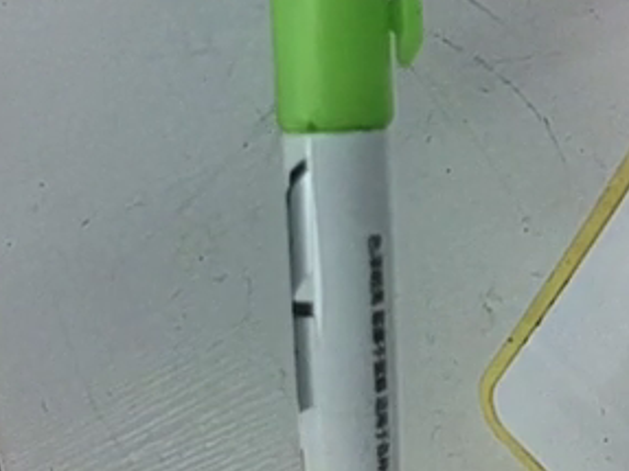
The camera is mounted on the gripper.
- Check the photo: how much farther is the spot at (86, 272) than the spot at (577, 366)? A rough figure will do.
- 13cm farther.
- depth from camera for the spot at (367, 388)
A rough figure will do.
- It's roughly 7cm from the lens.
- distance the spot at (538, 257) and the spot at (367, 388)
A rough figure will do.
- Just about 25cm.
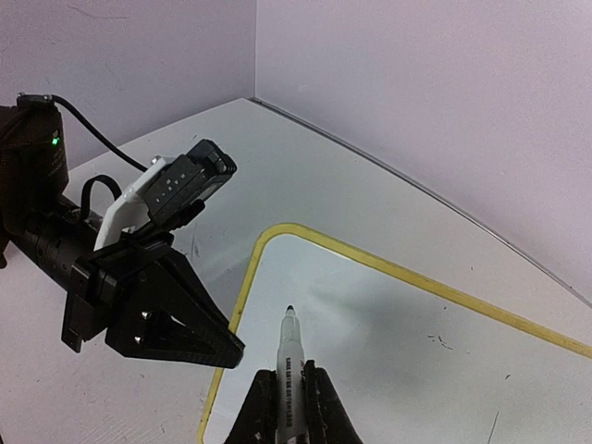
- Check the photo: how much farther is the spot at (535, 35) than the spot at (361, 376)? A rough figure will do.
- 13cm farther.
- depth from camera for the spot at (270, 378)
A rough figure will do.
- It's roughly 8cm from the lens.
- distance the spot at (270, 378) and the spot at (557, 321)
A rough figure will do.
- Just about 49cm.
